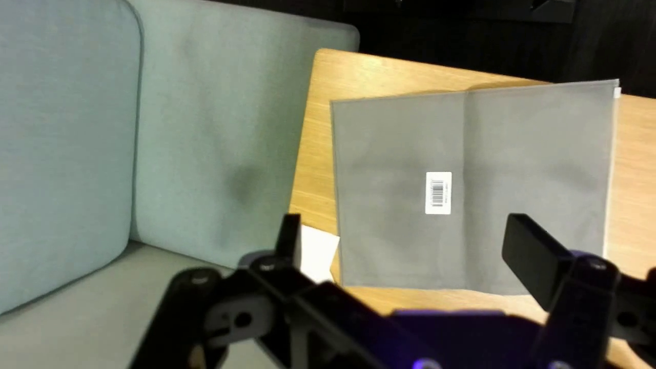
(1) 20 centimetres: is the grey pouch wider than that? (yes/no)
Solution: Yes.
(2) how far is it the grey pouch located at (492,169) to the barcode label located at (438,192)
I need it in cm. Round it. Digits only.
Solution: 7
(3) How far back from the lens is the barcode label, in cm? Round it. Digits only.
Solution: 50
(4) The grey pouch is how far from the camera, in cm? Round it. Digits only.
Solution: 48
